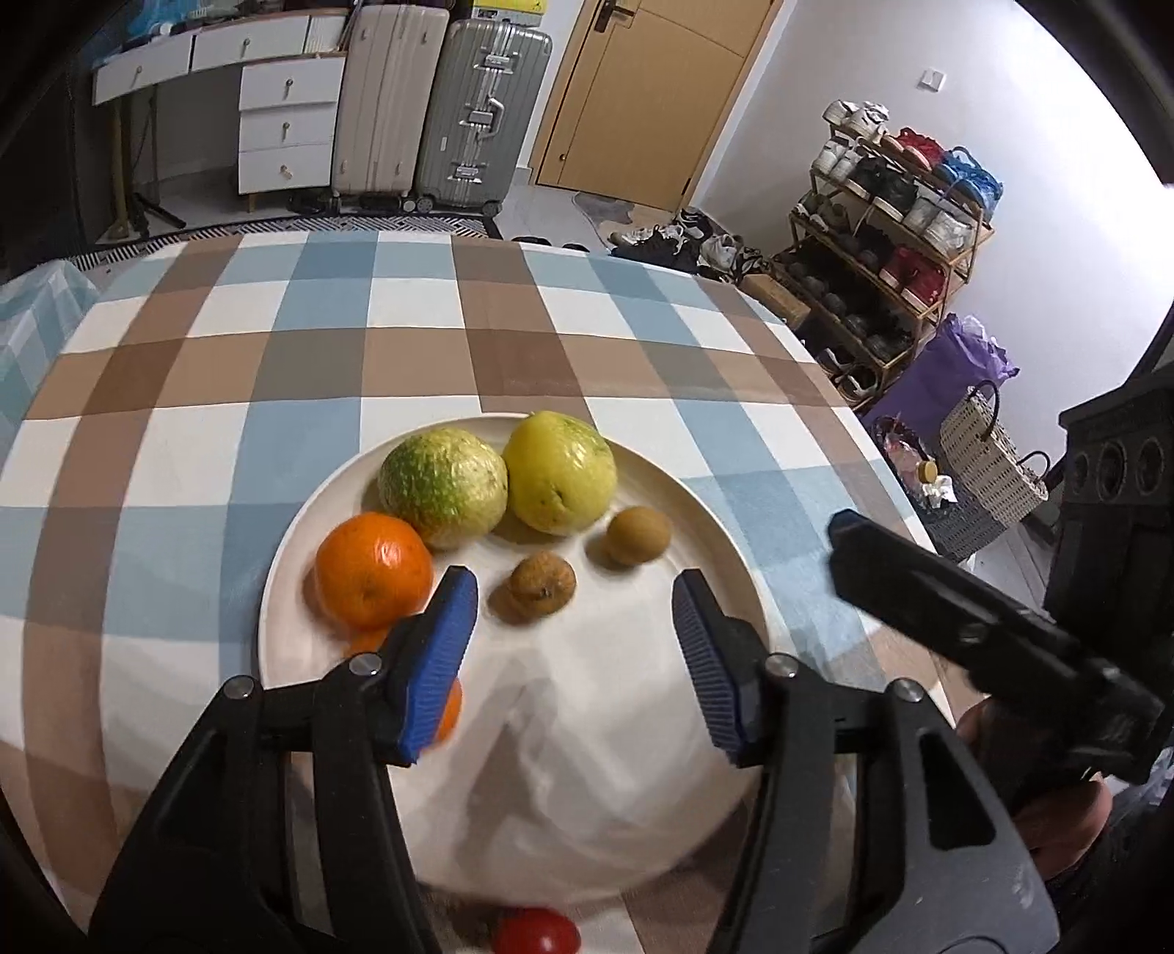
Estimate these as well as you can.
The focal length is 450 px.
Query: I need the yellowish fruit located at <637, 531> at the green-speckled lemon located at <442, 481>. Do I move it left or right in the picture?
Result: left
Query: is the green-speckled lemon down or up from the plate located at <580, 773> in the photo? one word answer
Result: up
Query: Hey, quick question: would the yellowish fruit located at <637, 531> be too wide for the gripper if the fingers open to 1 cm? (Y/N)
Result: Y
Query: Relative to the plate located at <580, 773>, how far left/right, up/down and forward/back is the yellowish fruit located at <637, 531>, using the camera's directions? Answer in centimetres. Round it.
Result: right: 3 cm; up: 10 cm; forward: 5 cm
